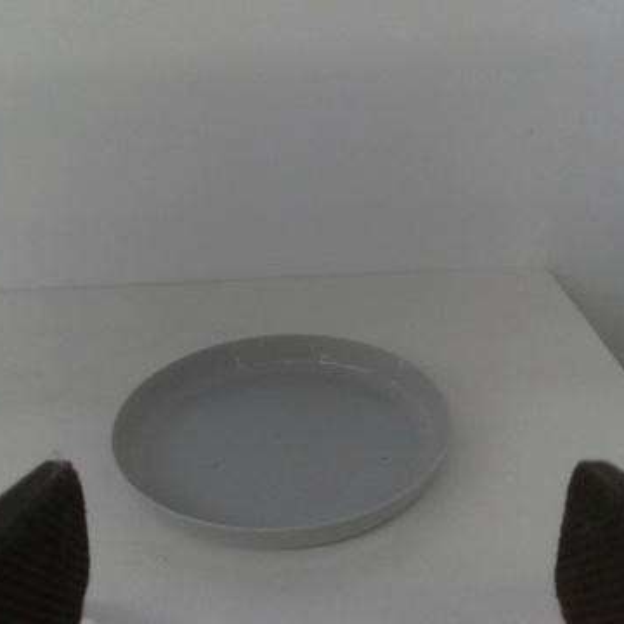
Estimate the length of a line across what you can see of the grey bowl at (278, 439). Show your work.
Real size ≈ 18.4 cm
Edges: (113, 441), (446, 441)
Size in the image = 446 − 113 = 333 px
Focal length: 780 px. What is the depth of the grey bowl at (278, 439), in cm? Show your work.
Depth = focal length × real size ÷ size in the image = 780 × 18.4 ÷ 333 = 43.1 cm
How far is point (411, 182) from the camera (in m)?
0.61
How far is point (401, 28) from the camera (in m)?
0.56
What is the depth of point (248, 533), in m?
0.36
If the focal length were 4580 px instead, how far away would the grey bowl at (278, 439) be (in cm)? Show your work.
Depth = focal length × real size ÷ size in the image = 4580 × 18.4 ÷ 333 = 253.1 cm
